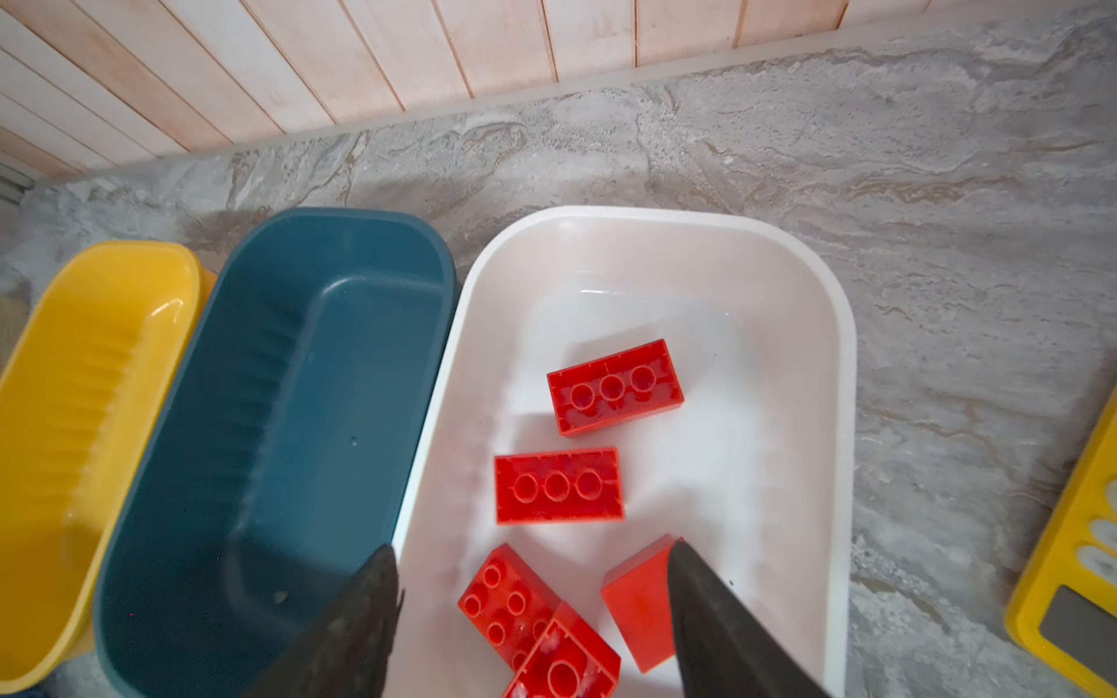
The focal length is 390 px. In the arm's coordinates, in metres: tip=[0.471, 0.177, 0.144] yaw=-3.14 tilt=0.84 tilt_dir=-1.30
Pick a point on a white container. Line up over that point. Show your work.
White container: pixel (587, 282)
Spot straight below the gripper: (586, 526)
Error right in the picture ≈ 0.005 m
Error up in the picture ≈ 0.124 m
Picture right, in the arm's axes = (cos(yaw), sin(yaw)) = (cos(-3.14), sin(-3.14)) = (-1.000, -0.002)
Picture up, in the arm's axes = (-sin(yaw), cos(yaw)) = (0.002, -1.000)
Move = error right · picture right + error up · picture up = 0.005 · (-1.000, -0.002) + 0.124 · (0.002, -1.000) = (-0.005, -0.124) m
New position = tip + move = (0.471, 0.177) + (-0.005, -0.124) = (0.466, 0.053) m
Length of the move = √((-0.005)² + (-0.124)²) = 0.124 m
Lined up to begin with (within 0.02 m)? 0.124 ≥ 0.02, so no
